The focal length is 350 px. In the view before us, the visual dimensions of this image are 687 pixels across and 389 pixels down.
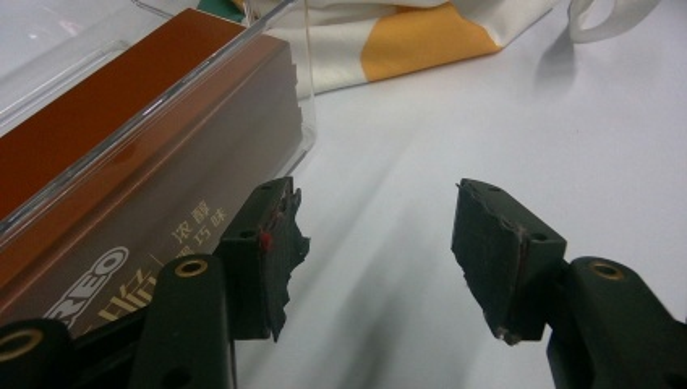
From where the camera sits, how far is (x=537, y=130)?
0.614ft

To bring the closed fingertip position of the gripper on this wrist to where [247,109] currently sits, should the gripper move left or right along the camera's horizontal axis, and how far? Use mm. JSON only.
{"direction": "left", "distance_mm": 43}

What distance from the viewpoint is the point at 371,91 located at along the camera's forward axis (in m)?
0.20

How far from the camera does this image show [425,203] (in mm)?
163

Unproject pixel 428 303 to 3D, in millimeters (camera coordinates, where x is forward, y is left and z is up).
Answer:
(139, -34, -43)

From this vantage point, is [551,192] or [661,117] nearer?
[551,192]

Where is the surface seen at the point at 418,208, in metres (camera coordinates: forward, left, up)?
(0.162, -0.035, -0.006)

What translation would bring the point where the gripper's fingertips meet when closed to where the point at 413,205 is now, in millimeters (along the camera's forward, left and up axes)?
(49, -23, 3)

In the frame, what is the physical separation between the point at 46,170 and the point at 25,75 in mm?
167

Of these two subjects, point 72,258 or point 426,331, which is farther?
point 426,331

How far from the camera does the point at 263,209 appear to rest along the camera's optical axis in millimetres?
83

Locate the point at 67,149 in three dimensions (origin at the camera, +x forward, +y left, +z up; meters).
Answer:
(0.099, 0.078, 0.013)

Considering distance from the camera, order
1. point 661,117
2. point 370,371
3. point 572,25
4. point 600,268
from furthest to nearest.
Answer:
point 572,25, point 661,117, point 370,371, point 600,268

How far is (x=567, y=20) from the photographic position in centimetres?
24.0

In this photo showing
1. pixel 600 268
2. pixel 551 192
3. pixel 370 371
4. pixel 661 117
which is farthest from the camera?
pixel 661 117

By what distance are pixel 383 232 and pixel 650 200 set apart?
0.13m

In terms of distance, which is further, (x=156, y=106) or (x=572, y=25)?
(x=572, y=25)

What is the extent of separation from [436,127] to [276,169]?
3.51 inches

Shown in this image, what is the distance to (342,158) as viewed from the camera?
17.6cm

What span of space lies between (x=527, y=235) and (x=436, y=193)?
9.6cm

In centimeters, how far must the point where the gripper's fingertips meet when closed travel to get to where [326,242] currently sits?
4.4

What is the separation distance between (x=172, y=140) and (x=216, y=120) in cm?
1.5

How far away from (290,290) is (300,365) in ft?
0.09

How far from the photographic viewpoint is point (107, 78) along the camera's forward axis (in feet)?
0.38

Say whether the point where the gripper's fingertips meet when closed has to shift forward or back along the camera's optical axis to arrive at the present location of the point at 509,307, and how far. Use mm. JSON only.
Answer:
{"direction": "back", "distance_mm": 39}

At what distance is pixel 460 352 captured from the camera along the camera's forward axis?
13.0 centimetres

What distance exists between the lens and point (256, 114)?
0.13 m
